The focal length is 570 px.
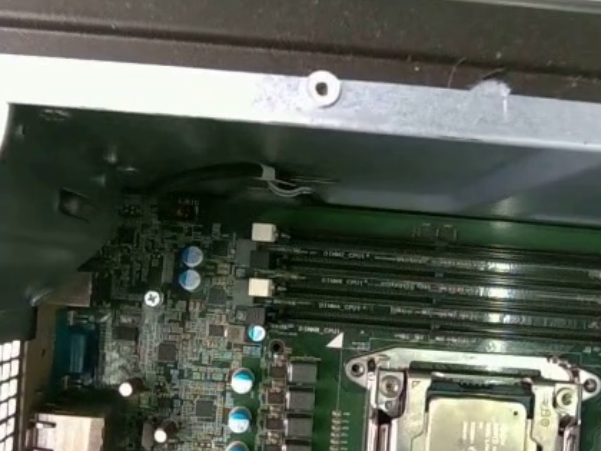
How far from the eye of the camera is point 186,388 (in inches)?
8.53

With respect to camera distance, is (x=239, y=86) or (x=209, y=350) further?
(x=209, y=350)

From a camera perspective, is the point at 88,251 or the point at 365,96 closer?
the point at 365,96

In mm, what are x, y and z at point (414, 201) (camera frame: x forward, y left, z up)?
(206, -41, 8)

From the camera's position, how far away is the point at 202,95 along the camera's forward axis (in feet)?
0.25

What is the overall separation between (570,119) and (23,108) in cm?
7.5

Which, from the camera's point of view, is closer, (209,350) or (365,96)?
(365,96)

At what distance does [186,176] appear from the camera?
0.559 feet

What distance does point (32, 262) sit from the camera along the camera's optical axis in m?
0.13

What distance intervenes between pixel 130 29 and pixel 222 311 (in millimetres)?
157

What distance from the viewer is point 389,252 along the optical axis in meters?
0.23

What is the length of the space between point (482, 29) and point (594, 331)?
18.6 cm

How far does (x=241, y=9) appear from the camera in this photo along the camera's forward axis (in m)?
0.08

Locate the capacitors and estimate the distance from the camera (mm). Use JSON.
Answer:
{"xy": [242, 423], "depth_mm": 209}

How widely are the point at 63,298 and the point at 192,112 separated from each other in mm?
141

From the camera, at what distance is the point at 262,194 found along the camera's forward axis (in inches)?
8.38

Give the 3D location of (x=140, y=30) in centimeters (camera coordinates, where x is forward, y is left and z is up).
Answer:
(7.6, 2.1, 2.6)

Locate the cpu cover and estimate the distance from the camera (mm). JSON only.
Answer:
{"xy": [465, 370], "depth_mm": 222}

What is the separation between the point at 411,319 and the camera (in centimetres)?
22.2
